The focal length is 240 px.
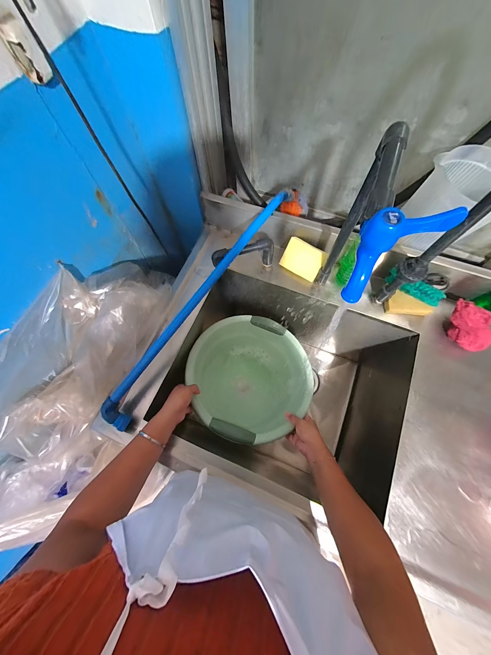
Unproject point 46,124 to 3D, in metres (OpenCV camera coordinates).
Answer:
(-0.335, -0.342, 0.402)

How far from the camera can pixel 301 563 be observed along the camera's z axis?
0.235 m

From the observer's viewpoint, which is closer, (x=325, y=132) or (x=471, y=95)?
(x=471, y=95)

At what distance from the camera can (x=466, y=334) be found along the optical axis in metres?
0.519

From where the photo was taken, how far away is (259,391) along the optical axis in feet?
2.554

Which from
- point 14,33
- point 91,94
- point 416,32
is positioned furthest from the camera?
point 91,94

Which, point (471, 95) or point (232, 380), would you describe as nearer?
point (471, 95)

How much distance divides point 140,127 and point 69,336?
20.56 inches

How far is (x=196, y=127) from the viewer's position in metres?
0.526

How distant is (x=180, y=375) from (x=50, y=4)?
66.5 centimetres

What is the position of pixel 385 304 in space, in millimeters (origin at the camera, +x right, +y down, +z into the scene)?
(344, -57, 587)

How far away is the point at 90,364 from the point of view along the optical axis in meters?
0.473

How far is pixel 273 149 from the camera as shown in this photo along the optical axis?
584 millimetres

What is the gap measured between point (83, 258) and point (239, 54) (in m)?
0.523

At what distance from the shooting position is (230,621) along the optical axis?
0.184m

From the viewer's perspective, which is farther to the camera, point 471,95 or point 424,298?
point 424,298

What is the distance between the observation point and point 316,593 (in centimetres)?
21.6

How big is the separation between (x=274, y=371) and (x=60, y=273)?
0.624m

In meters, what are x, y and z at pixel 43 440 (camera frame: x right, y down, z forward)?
(-0.453, 0.254, 0.536)

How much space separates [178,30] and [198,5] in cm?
6.6

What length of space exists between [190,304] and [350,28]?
535mm

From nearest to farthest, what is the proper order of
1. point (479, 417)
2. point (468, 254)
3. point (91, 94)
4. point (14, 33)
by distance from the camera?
point (14, 33), point (91, 94), point (479, 417), point (468, 254)

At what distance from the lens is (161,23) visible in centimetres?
38.1
